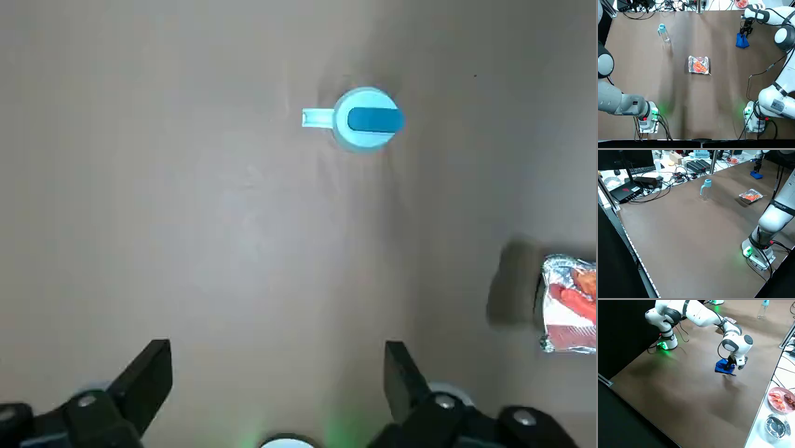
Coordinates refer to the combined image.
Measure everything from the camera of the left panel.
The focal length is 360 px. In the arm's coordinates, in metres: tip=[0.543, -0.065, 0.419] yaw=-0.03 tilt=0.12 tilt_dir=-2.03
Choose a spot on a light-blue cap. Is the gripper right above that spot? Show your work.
Light-blue cap: pixel (365, 119)
Going straight down, the gripper lands at: (313, 197)
Offset right in the image ≈ 0.057 m
Offset up in the image ≈ 0.105 m
Image right, in the arm's axes = (cos(yaw), sin(yaw)) = (cos(-0.03), sin(-0.03)) = (1.000, -0.030)
Image up, in the arm's axes = (-sin(yaw), cos(yaw)) = (0.030, 1.000)
Move = offset right * image right + offset up * image up = 0.057 * (1.000, -0.030) + 0.105 * (0.030, 1.000) = (0.060, 0.103) m
Target = tip + move = (0.543, -0.065) + (0.060, 0.103) = (0.603, 0.038) m
Distance to move = sqrt(0.060^2 + 0.103^2) = 0.119 m
Lined up (within 0.02 m)? 0.119 >= 0.02, so no
